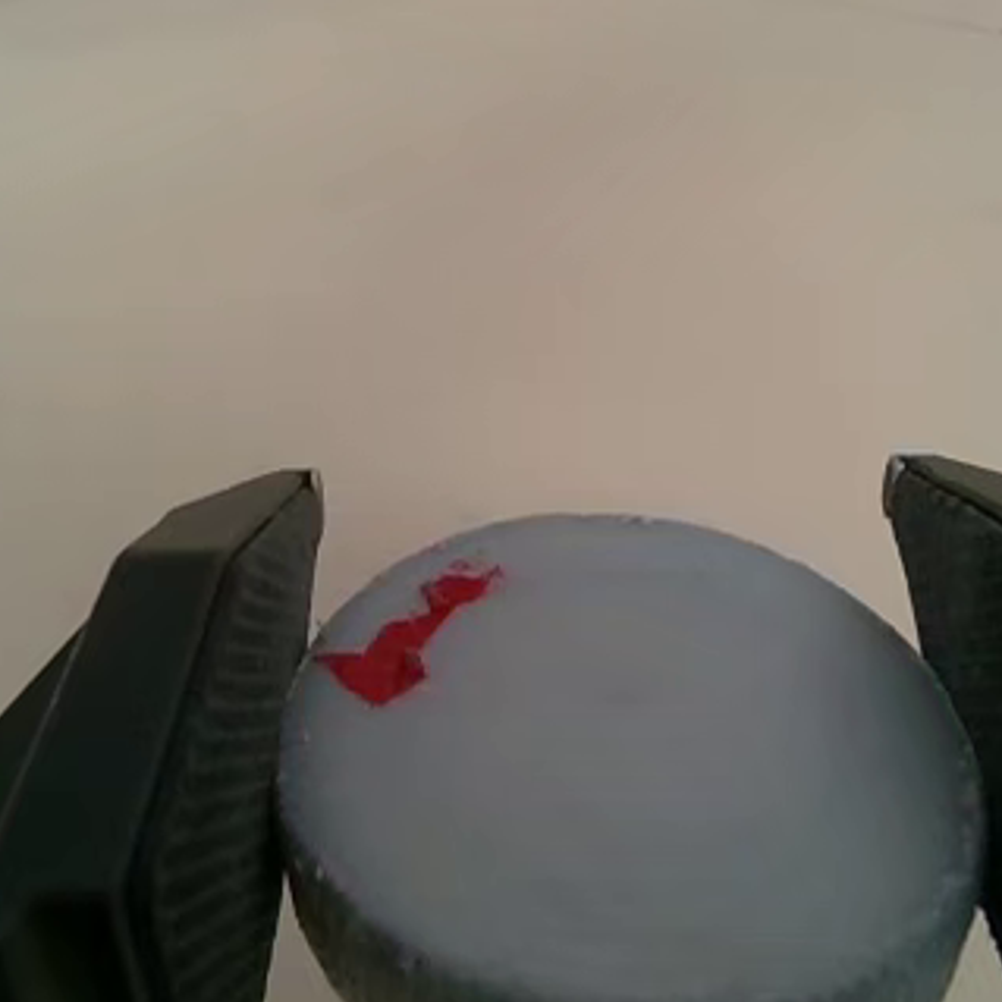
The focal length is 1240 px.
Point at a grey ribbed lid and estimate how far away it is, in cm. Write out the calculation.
Position in the image: (632, 815)
Edges: (281, 789), (978, 859)
Span in pixels = √((978 - 281)² + (859 - 789)²) = 701 px
Real span ≈ 4.2 cm
Depth = focal length · real span / span in pixels = 1240 · 4.2 / 701 = 7.4 cm
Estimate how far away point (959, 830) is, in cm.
7.3
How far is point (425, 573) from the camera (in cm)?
9.1
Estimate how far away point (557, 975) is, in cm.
6.4
